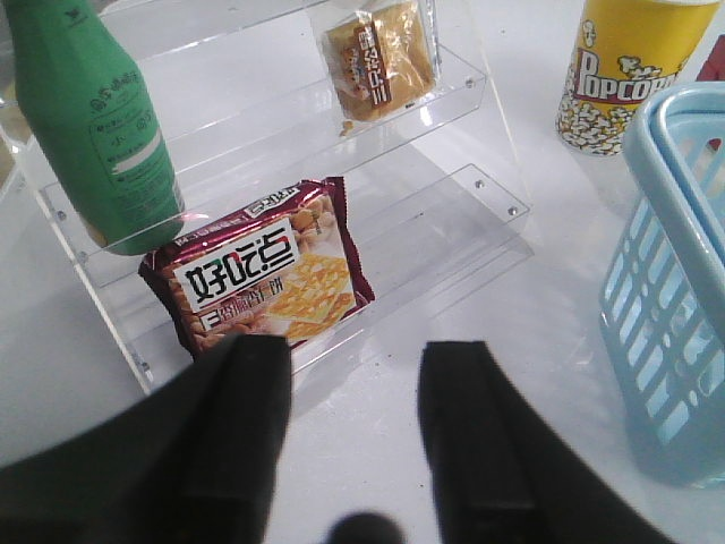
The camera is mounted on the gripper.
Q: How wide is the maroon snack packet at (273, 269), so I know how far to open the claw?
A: About 5.3 inches across.
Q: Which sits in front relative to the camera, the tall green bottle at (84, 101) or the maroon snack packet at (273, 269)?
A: The tall green bottle is closer to the camera.
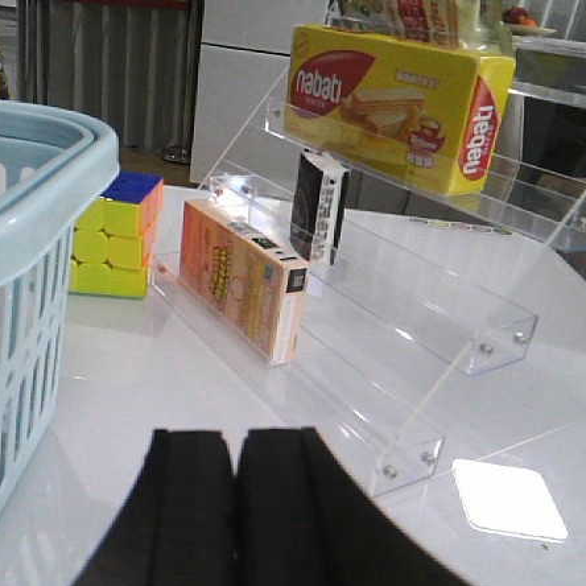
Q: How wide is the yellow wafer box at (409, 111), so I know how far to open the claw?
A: About 3.5 inches across.
